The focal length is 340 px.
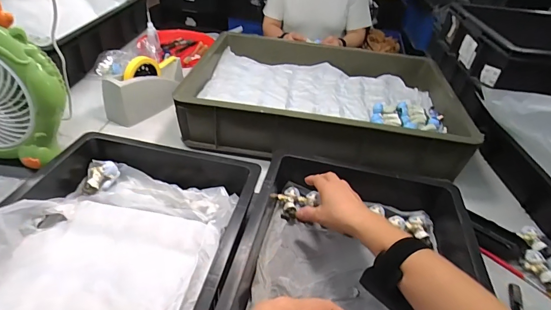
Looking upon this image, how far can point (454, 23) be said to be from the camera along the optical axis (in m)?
0.842

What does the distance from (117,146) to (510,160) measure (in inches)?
28.14

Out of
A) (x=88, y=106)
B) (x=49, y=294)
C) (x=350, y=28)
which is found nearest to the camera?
(x=49, y=294)

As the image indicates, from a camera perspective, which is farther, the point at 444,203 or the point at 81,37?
the point at 81,37

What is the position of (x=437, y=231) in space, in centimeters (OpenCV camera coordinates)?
(26.4, 12.5, 55.1)

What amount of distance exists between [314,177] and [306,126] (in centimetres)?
14.7

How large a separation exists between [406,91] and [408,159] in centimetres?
22.8

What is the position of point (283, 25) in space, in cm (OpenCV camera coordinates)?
(3.0, -47.3, 123.7)

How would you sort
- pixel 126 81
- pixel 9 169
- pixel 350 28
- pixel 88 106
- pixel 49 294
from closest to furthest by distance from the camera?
1. pixel 49 294
2. pixel 9 169
3. pixel 126 81
4. pixel 88 106
5. pixel 350 28

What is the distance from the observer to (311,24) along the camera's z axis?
1193 millimetres

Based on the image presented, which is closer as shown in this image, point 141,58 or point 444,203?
point 444,203

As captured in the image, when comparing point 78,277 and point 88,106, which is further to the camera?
point 88,106

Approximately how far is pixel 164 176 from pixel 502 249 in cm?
56.8

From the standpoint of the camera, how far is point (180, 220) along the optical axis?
511mm

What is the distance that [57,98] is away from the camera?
537 mm

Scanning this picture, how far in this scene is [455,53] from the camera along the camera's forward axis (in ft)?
2.734

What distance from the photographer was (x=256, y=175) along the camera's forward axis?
1.707 feet

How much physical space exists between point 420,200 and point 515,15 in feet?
3.786

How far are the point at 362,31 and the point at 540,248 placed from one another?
87.4 cm

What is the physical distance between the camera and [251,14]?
1.930m

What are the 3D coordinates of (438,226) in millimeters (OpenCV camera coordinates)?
(266, 117, 550)

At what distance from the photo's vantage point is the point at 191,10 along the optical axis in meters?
2.076

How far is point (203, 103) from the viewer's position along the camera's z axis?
63.4cm
